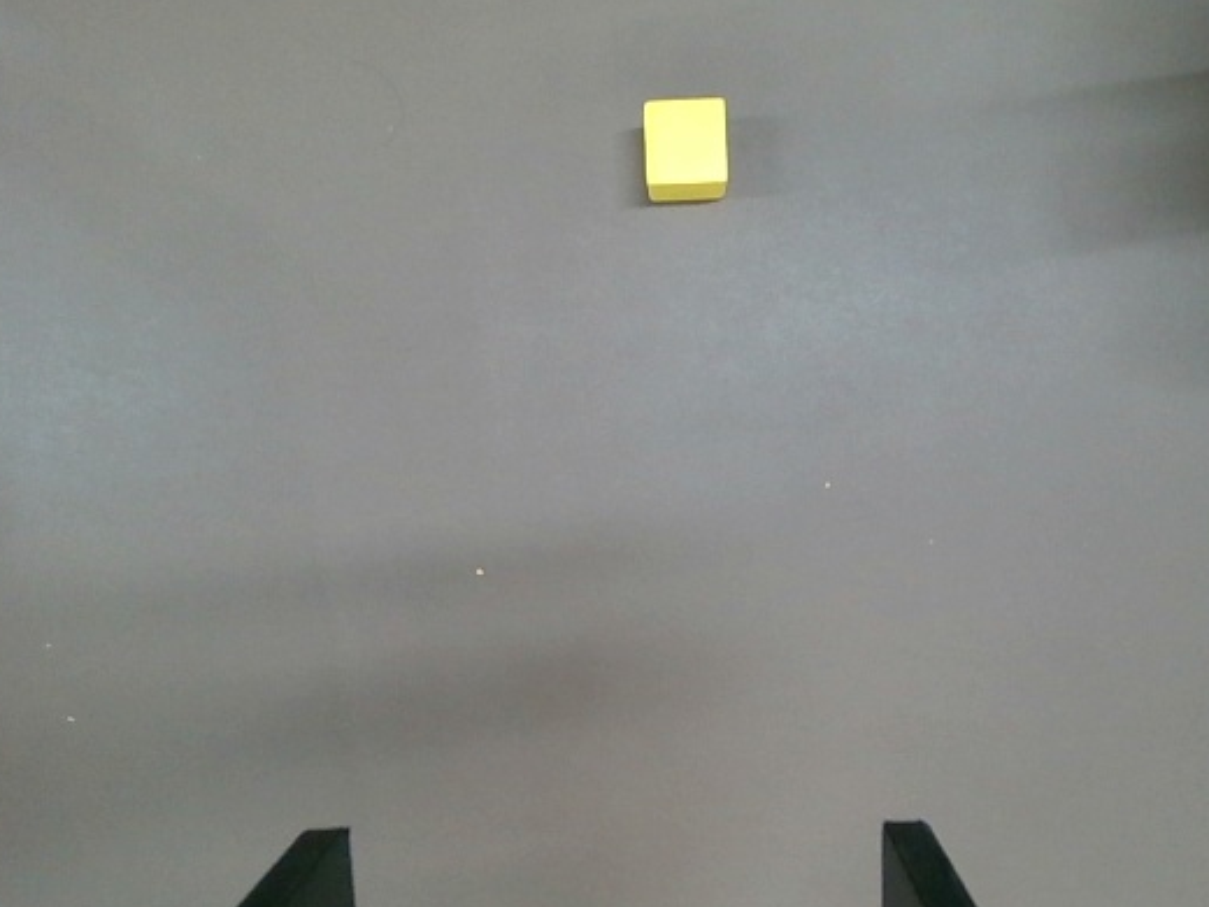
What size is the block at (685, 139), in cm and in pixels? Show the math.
Real span ≈ 6.1 cm
Endpoints: (685, 98), (685, 203)
Apparent span = 203 − 98 = 105 px
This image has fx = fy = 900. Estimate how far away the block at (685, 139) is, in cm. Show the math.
Depth = focal length × real span / apparent span = 900 × 6.1 / 105 = 52.3 cm
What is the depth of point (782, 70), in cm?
57.9
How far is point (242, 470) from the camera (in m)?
0.615
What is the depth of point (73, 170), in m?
0.591
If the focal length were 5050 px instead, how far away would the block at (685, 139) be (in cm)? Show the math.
Depth = focal length × real span / apparent span = 5050 × 6.1 / 105 = 293.4 cm
